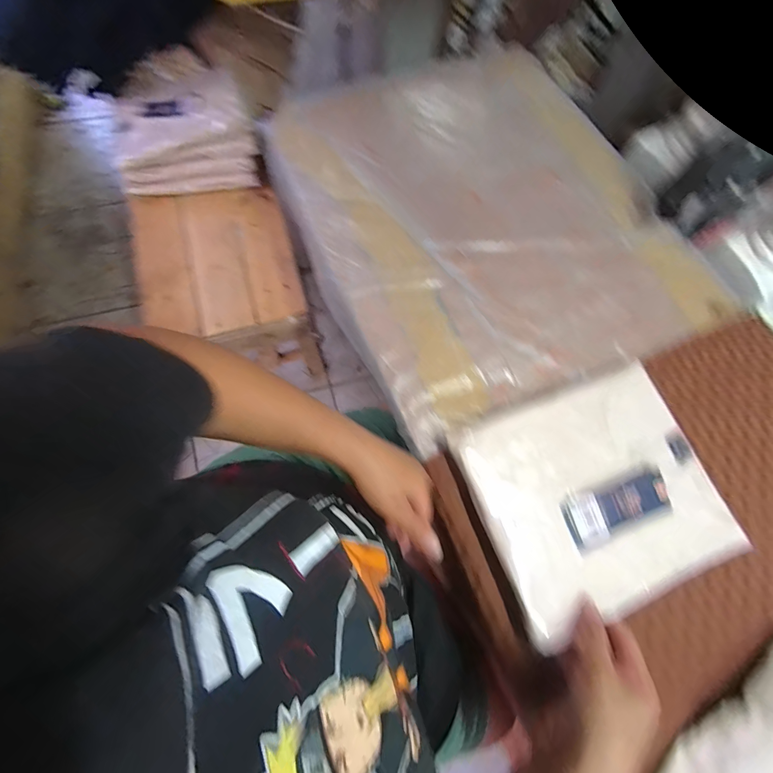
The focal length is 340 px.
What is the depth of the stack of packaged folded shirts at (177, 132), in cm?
67.5
